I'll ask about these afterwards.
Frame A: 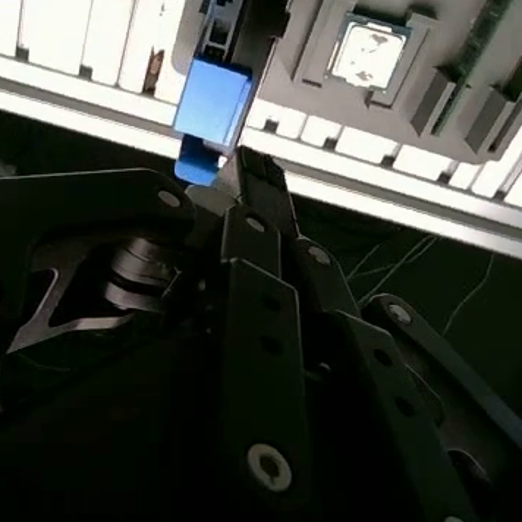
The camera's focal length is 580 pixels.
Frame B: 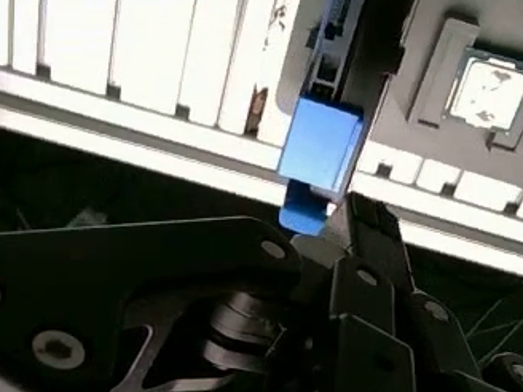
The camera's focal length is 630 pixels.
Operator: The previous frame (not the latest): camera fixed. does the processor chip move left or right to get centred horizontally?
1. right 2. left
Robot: 2
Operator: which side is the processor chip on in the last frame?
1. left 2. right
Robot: 2
